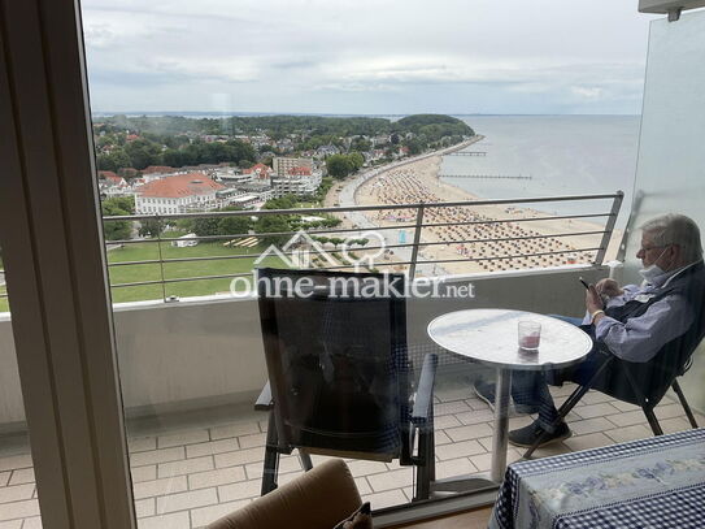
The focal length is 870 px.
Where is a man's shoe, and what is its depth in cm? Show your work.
Position in the image: (538, 432)
Edge pixels: (509, 437), (571, 432)
Apparent span = √((571 - 509)² + (437 - 432)²) = 62 px
Physical span ≈ 31.2 cm
Depth = focal length · physical span / apparent span = 870 · 31.2 / 62 = 437.8 cm
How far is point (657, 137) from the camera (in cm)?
441.4
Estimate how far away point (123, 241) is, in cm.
324.5
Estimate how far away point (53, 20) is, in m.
2.830
